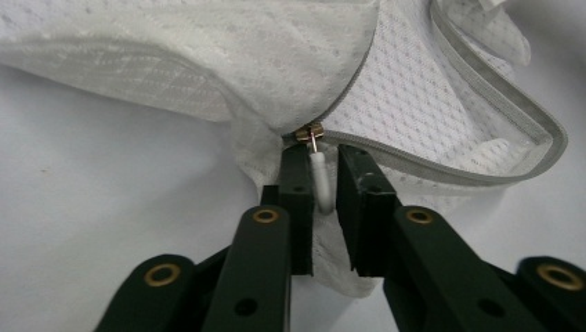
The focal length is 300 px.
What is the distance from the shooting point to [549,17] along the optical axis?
0.799 feet

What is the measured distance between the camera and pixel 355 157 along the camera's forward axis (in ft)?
0.31

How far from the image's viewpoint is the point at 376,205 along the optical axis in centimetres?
7.5

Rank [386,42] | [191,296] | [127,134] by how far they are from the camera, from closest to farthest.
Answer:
[191,296], [127,134], [386,42]

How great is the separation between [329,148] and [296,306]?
56 mm

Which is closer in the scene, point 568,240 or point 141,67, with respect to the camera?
point 141,67

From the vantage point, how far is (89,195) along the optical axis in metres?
0.09

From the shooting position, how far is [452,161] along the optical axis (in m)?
0.15

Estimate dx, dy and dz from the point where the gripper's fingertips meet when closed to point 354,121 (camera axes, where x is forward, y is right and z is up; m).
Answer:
(0.015, 0.016, 0.026)

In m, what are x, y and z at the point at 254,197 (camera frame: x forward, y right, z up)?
(0.102, -0.012, -0.011)

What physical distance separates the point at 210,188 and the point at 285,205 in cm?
3.9

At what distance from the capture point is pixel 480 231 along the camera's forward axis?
141mm

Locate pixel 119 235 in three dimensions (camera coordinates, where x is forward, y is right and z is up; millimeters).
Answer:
(88, -51, -21)

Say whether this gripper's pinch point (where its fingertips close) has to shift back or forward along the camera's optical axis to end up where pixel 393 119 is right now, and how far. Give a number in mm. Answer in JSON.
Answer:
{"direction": "forward", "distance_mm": 31}

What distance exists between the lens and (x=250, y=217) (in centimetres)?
6.9

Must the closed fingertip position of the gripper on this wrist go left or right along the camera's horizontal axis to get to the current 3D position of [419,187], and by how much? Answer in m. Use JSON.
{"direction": "right", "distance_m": 0.039}

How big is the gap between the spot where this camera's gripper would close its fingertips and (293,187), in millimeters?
38

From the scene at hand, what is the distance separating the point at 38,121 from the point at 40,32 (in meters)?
0.03

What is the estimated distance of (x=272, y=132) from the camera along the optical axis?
0.321 ft

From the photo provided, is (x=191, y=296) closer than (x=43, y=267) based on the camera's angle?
Yes

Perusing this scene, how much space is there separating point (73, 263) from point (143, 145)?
0.04 m

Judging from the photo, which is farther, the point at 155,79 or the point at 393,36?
the point at 393,36

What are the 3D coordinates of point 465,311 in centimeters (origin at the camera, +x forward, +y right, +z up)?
(4.6, 2.7, -2.3)

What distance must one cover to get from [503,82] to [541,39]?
102 mm

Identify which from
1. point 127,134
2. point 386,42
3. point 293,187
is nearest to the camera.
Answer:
point 293,187

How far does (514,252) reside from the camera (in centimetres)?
14.5

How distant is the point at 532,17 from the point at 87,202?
0.32 metres
